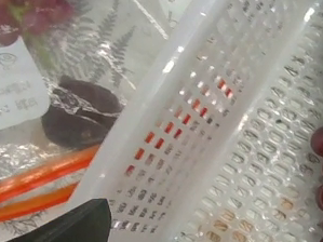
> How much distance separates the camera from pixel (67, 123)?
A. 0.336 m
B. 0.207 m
A
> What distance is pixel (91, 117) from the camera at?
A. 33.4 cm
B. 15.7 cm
A
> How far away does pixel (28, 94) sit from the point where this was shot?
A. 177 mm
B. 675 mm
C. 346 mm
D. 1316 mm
C
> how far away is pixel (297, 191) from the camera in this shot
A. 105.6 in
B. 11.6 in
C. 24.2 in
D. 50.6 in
B
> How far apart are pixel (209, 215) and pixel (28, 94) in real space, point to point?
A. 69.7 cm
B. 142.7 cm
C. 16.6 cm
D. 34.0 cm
C
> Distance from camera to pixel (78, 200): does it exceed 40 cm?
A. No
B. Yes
A
